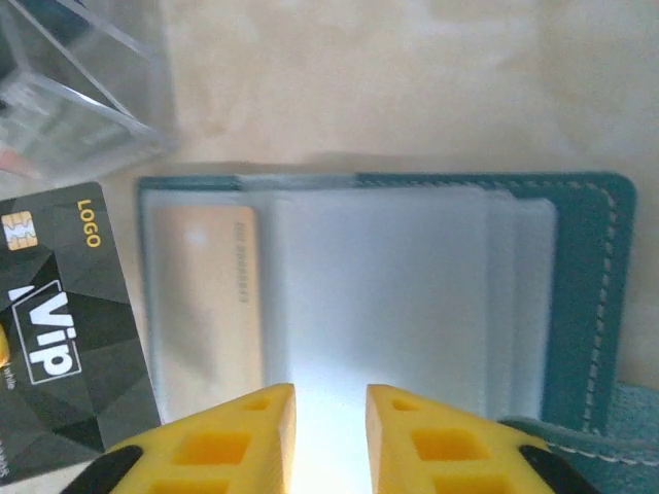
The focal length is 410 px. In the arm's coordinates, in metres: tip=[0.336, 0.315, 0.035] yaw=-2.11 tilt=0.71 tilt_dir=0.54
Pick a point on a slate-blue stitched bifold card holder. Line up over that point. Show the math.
Slate-blue stitched bifold card holder: pixel (592, 298)
Going straight down, the gripper lands at: (359, 385)
Error right in the image ≈ 0.047 m
Error up in the image ≈ 0.028 m
Image right, in the arm's axes = (cos(yaw), sin(yaw)) = (cos(-2.11), sin(-2.11)) = (-0.513, -0.858)
Image up, in the arm's axes = (-sin(yaw), cos(yaw)) = (0.858, -0.513)
Move = error right * image right + error up * image up = 0.047 * (-0.513, -0.858) + 0.028 * (0.858, -0.513) = (0.000, -0.055) m
Target = tip + move = (0.336, 0.315) + (0.000, -0.055) = (0.336, 0.260) m
Length of the move = sqrt(0.000^2 + (-0.055)^2) = 0.055 m
Lined up already (within 0.02 m)? 0.055 >= 0.02, so no
